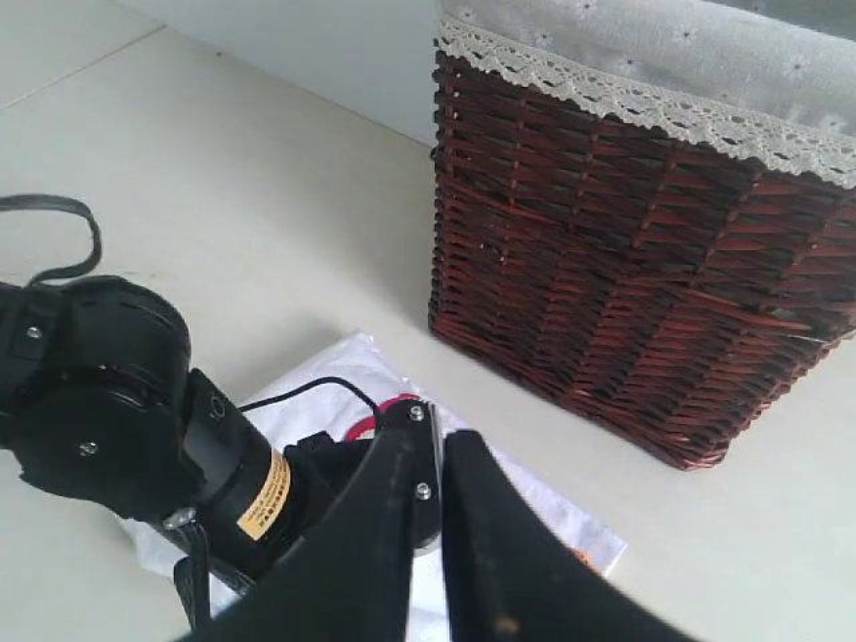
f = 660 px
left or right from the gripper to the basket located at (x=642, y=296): right
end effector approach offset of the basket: 29.8 cm
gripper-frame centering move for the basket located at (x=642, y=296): 14.5 cm right and 7.8 cm down
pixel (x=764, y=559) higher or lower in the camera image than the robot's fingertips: lower
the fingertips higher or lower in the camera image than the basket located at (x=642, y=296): lower
